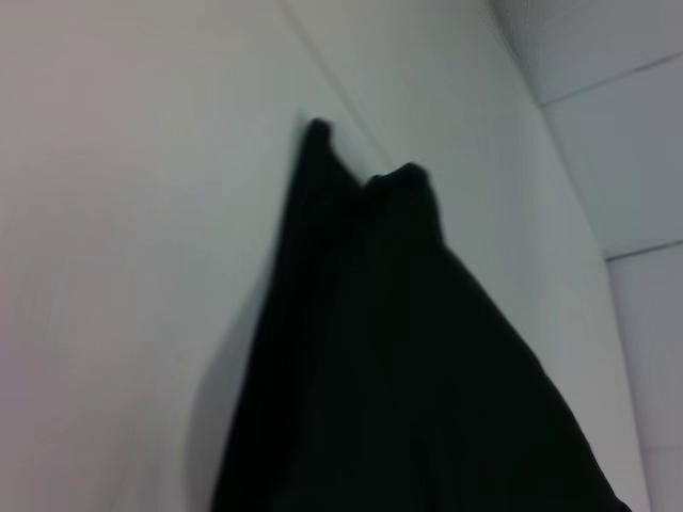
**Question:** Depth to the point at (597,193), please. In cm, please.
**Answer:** approximately 110.9 centimeters

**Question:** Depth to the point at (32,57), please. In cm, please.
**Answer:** approximately 18.8 centimeters

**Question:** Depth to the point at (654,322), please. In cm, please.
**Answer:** approximately 109.8 centimeters

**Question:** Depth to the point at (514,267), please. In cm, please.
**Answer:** approximately 62.1 centimeters

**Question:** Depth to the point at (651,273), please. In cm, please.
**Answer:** approximately 115.2 centimeters

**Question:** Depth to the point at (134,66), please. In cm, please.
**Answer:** approximately 22.6 centimeters

